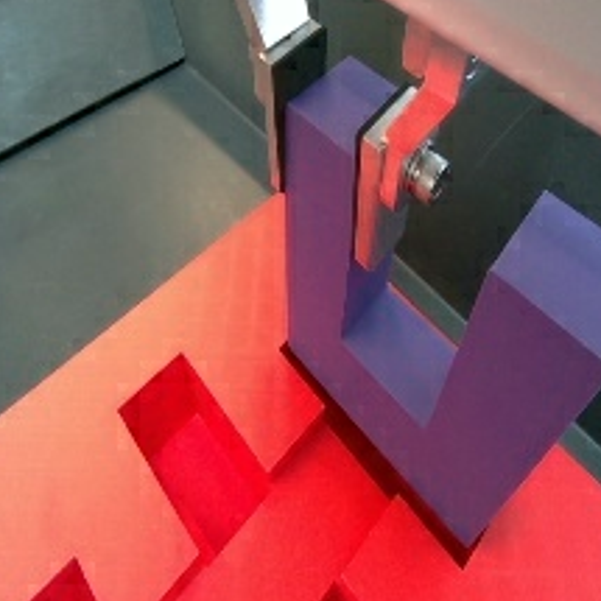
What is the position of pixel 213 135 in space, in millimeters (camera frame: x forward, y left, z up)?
(371, 74, 105)

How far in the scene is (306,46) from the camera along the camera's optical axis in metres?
0.129

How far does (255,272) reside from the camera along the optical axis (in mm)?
231

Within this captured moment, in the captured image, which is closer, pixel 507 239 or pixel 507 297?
pixel 507 297

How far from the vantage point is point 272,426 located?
0.190 metres

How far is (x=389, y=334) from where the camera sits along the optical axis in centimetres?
17.4

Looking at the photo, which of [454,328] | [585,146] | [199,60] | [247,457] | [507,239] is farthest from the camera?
[199,60]

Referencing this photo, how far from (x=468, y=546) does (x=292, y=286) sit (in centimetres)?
10.3

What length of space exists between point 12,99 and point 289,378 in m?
0.310

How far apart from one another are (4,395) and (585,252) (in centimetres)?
28.7

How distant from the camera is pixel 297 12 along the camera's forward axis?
0.422 feet

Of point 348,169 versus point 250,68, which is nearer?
point 348,169

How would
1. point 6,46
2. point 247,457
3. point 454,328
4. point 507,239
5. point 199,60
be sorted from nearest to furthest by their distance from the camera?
point 247,457 → point 507,239 → point 454,328 → point 6,46 → point 199,60

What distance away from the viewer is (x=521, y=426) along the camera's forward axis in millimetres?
119

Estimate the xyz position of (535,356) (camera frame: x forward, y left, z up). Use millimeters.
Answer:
(105, -58, -10)

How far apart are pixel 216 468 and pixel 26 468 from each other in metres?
0.084

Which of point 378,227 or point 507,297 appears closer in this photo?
point 507,297

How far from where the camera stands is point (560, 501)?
17.6 centimetres

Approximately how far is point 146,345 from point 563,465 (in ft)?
0.626

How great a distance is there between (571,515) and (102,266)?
0.288 meters

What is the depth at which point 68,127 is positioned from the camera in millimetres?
372

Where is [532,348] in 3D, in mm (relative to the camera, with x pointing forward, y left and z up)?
(104, -57, -9)

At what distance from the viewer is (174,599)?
165 mm
